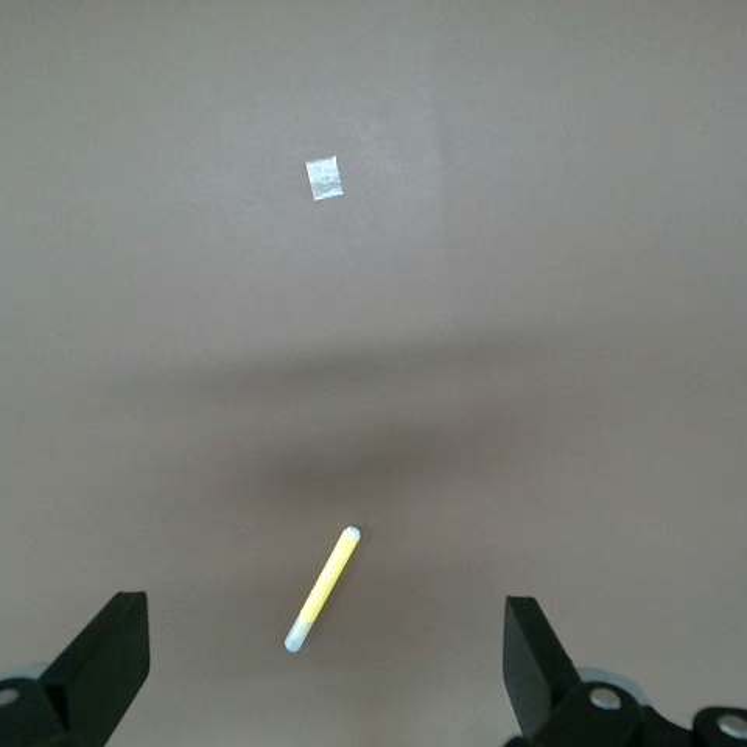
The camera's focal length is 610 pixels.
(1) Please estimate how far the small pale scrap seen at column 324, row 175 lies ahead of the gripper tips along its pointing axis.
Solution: 32.5 cm
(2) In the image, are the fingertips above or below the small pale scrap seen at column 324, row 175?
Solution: Below
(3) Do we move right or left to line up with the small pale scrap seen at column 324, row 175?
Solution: Left
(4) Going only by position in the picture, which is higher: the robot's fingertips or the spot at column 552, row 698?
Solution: The robot's fingertips
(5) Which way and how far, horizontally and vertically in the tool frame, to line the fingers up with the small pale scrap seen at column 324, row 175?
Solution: Left 2.3 cm, up 19.5 cm
